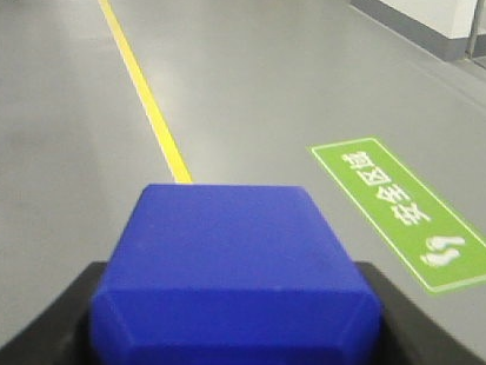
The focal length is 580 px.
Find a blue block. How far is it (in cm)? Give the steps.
Position in the image: (231, 304)
Edge pixels: (91, 305), (378, 324)
Apparent size = √((378 − 91)² + (324 − 305)²) = 288 px
Physical size ≈ 4.6 cm
Depth = focal length × physical size / apparent size = 580 × 4.6 / 288 = 9.3 cm
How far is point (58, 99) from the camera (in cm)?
237.5
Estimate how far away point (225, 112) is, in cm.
229.2
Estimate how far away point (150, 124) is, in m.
2.201
